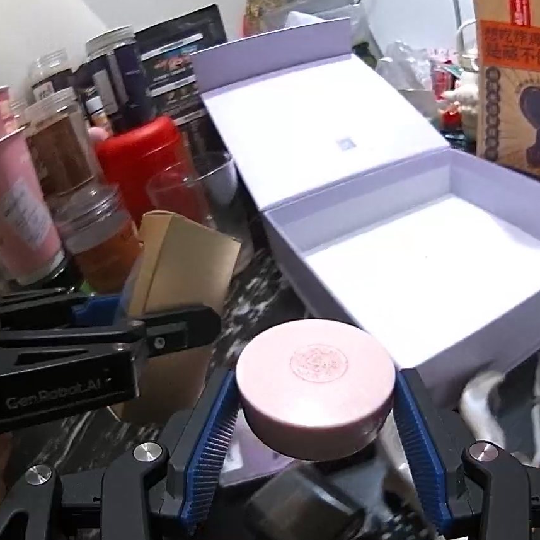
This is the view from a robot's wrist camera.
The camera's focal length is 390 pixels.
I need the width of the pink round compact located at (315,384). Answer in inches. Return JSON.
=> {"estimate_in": 1.8}
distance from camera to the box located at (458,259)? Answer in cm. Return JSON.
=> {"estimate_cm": 32.4}
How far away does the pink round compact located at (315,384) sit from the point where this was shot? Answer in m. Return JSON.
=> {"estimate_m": 0.110}
